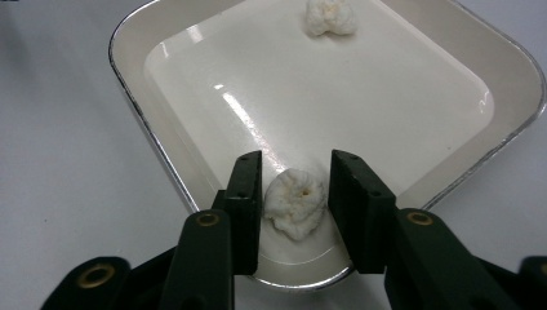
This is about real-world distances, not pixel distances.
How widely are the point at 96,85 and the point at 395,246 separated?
0.500 ft

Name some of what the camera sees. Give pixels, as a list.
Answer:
- tray (155, 123)

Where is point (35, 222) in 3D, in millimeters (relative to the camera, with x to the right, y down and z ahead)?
(-96, 28, 113)

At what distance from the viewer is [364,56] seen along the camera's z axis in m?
0.142

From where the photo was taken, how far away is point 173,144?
0.404 feet

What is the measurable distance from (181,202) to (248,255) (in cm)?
5.5

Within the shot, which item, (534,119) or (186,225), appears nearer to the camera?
(186,225)

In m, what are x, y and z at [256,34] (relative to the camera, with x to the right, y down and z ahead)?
(-0.009, -0.065, 0.151)

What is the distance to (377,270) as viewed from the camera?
0.232 ft

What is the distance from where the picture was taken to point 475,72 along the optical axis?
0.134 m

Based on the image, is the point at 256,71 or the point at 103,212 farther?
the point at 256,71

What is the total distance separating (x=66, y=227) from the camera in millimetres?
112

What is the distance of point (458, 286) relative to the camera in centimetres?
4.6

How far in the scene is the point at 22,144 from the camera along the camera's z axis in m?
0.128

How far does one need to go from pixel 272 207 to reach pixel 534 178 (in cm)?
11.0

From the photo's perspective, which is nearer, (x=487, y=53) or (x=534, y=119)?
(x=534, y=119)

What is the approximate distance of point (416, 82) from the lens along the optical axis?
0.135 metres

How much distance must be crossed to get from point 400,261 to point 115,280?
2.26 inches
